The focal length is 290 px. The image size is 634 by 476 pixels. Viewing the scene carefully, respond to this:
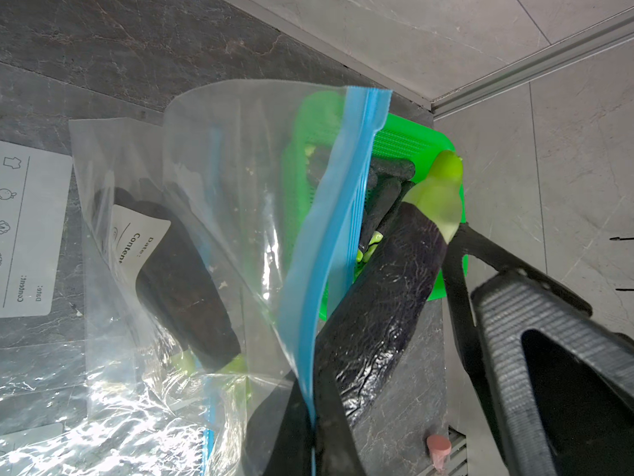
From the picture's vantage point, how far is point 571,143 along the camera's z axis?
0.545m

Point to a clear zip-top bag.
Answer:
(233,168)

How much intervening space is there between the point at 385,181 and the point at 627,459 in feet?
1.471

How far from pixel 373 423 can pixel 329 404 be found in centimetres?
50.2

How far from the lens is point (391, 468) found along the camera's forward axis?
1.706ft

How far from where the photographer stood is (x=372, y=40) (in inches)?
20.34

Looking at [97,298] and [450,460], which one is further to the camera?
[450,460]

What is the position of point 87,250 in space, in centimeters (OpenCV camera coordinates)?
(-22.4, 1.1, 27.9)

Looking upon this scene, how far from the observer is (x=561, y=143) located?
1.832 ft

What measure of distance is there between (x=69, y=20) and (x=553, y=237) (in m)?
0.791

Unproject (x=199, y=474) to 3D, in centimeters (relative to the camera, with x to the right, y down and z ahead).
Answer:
(-13.2, 24.7, 32.9)

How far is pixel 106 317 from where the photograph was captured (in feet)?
0.936

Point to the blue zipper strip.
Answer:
(342, 196)

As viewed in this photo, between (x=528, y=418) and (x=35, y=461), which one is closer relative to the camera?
(x=528, y=418)

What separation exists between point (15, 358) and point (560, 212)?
2.637 feet

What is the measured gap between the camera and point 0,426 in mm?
240

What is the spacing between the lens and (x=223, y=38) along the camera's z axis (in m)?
0.373

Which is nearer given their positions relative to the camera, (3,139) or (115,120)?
(3,139)

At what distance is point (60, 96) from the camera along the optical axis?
271 millimetres
